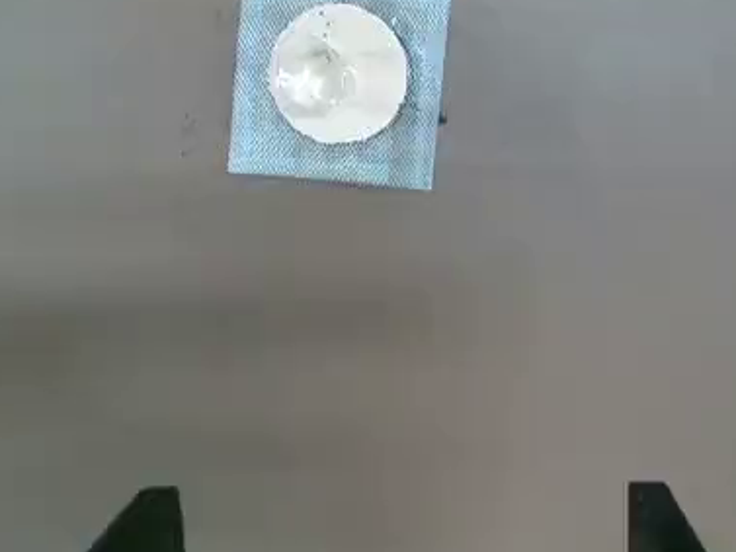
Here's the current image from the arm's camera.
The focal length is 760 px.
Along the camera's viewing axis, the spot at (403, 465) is 646 millimeters out.
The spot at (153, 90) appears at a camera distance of 601 millimeters.
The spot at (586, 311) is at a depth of 595 millimeters.
